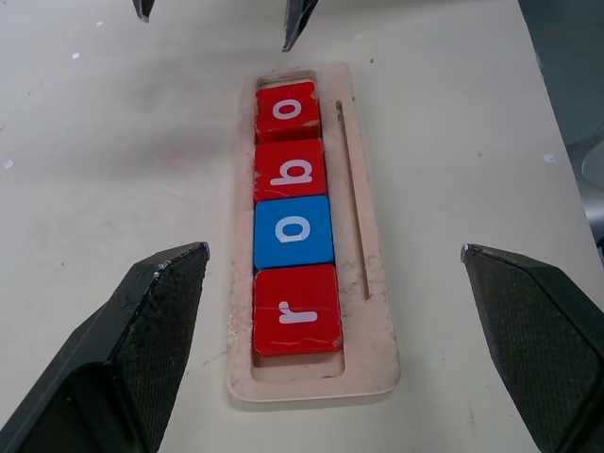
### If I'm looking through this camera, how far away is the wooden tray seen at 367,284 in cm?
14.4 cm

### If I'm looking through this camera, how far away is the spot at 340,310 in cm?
13.9 cm

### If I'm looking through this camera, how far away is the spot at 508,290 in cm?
8.1 cm

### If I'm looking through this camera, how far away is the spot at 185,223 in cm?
17.1 cm

